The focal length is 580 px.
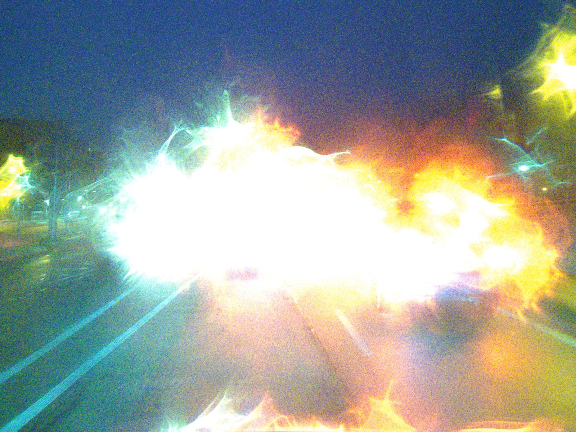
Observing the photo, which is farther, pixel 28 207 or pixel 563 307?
pixel 28 207

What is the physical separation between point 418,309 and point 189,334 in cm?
316

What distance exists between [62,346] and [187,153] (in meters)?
20.8

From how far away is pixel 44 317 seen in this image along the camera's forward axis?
27.3 ft

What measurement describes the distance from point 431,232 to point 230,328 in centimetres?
305

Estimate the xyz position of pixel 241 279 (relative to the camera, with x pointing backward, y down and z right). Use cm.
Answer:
(-1427, 150, -115)

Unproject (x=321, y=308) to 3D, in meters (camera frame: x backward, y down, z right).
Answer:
(-9.34, 1.42, 0.53)

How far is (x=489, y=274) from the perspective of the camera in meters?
8.09

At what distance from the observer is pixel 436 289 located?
813cm

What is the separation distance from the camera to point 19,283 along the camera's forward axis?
1201 cm

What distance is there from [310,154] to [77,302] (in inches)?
2091

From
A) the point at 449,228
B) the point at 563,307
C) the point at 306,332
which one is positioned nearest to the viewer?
the point at 306,332

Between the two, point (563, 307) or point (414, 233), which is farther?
point (563, 307)

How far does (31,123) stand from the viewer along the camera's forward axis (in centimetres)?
3404

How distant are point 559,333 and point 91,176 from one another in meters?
36.0

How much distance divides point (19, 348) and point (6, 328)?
1.08 meters

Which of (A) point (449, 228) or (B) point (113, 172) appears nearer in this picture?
(A) point (449, 228)

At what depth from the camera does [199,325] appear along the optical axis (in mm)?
7842

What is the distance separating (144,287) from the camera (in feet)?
38.0

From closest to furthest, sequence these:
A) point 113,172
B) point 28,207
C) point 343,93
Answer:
point 113,172, point 343,93, point 28,207

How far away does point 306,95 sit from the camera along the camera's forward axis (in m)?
61.0

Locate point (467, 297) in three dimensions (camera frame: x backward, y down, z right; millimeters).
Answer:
(-8037, 1070, 2465)

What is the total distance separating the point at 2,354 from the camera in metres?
6.26
